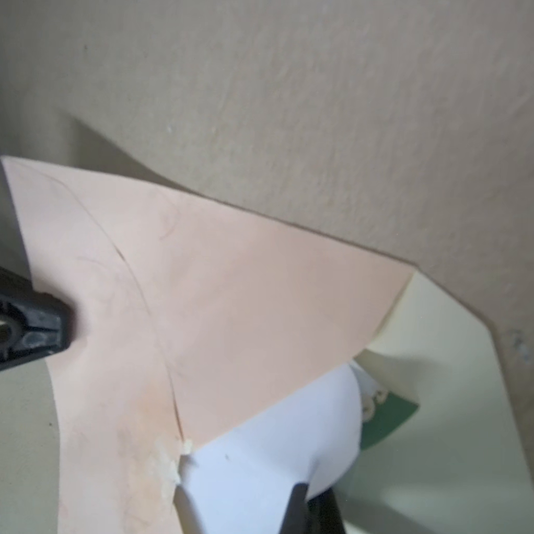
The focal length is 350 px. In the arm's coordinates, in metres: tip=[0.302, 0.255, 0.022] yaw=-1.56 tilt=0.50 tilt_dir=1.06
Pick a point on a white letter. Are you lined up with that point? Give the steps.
White letter: at (271, 453)
Spot straight below the gripper: (315, 493)
Error right in the picture: about -0.012 m
Error up in the picture: about 0.011 m
Picture right, in the arm's axes = (cos(yaw), sin(yaw)) = (cos(-1.56), sin(-1.56)) = (0.011, -1.000)
Picture up, in the arm's axes = (-sin(yaw), cos(yaw)) = (1.000, 0.011)
Move = error right * picture right + error up * picture up = -0.012 * (0.011, -1.000) + 0.011 * (1.000, 0.011) = (0.011, 0.012) m
New position = tip + move = (0.302, 0.255) + (0.011, 0.012) = (0.313, 0.267) m
Distance to move = sqrt(0.011^2 + 0.012^2) = 0.016 m
Lined up (within 0.02 m)? 0.016 < 0.02, so yes
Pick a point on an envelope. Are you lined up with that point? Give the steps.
Envelope: at (221, 300)
Spot straight below the gripper: (315, 493)
Error right in the picture: about -0.023 m
Error up in the picture: about 0.051 m
Picture right, in the arm's axes = (cos(yaw), sin(yaw)) = (cos(-1.56), sin(-1.56)) = (0.011, -1.000)
Picture up, in the arm's axes = (-sin(yaw), cos(yaw)) = (1.000, 0.011)
Move = error right * picture right + error up * picture up = -0.023 * (0.011, -1.000) + 0.051 * (1.000, 0.011) = (0.051, 0.024) m
New position = tip + move = (0.302, 0.255) + (0.051, 0.024) = (0.353, 0.279) m
Distance to move = sqrt(0.051^2 + 0.024^2) = 0.056 m
Lined up (within 0.02 m)? 0.056 >= 0.02, so no
